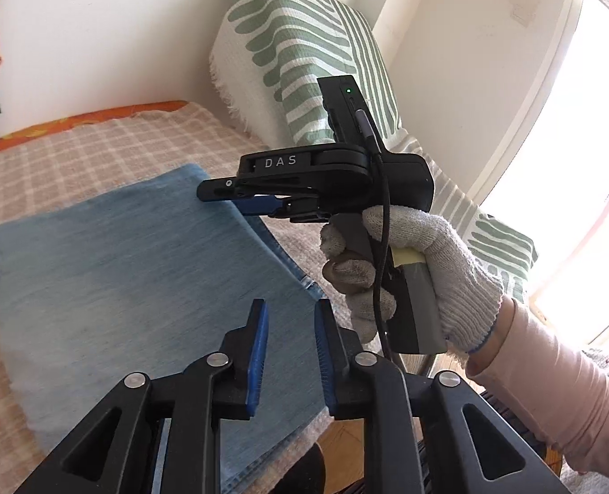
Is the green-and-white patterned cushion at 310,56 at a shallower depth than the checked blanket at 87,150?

no

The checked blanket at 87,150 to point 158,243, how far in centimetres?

approx. 27.0 cm

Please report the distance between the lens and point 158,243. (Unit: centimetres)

approx. 21.5 cm

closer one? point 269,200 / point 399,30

point 269,200

